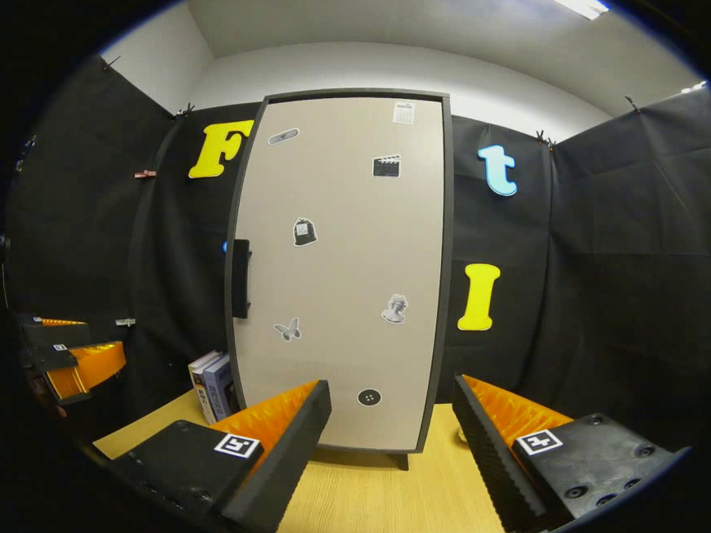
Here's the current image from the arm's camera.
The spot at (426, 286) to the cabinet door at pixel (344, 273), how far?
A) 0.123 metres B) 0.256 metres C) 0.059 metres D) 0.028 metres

A)

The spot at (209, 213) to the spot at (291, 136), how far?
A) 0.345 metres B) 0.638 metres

B)

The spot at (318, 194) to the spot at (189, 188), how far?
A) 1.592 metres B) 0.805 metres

B)

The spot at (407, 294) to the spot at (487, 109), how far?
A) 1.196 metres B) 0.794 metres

A)

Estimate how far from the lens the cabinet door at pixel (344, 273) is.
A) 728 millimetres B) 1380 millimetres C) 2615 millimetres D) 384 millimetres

D)

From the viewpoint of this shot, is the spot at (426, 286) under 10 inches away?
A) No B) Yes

A)

